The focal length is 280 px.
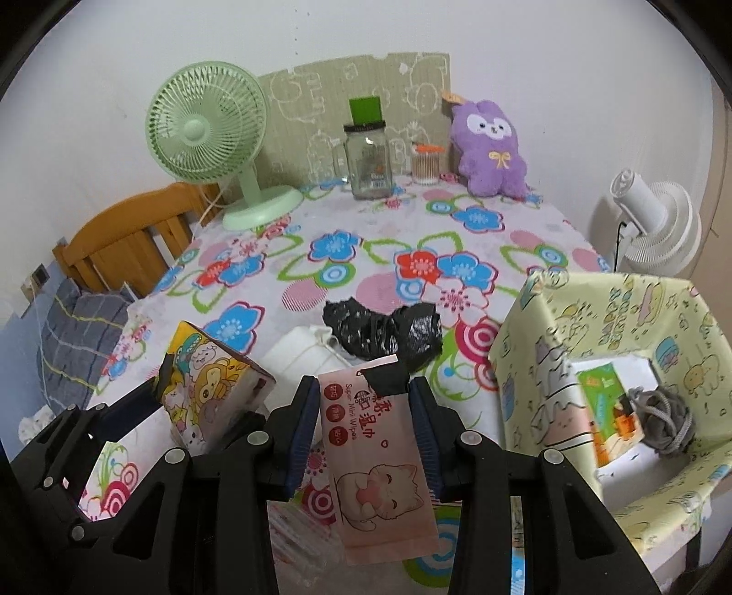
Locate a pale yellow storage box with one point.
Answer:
(609, 366)

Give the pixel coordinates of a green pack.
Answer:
(609, 403)

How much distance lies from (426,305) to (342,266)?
0.514 ft

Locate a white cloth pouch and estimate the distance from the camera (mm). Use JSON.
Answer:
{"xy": [302, 362], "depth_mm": 211}

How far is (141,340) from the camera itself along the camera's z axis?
296 millimetres

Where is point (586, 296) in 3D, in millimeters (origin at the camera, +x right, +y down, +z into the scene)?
(143, -11, 139)

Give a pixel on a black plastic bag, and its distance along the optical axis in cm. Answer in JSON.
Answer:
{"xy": [384, 329], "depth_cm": 22.3}

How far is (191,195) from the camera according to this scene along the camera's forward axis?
0.551 metres

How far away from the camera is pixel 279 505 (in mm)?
152

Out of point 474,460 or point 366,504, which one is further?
point 366,504

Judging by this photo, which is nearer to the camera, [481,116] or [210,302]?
[210,302]

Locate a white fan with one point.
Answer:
(654, 219)

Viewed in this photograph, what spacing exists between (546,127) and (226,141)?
0.654 meters

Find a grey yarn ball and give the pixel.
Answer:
(664, 417)

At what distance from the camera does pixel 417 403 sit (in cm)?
10.1

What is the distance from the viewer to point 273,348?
0.744 ft

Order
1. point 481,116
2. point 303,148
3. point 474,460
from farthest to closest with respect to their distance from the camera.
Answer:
point 303,148, point 481,116, point 474,460

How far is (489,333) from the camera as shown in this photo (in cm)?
23.8

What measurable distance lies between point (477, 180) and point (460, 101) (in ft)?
0.612

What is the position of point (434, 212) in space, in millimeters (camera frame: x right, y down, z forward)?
(111, -160, 415)

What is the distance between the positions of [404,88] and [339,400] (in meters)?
0.589

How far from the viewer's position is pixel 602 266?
281 millimetres

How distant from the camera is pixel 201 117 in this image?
28.3cm
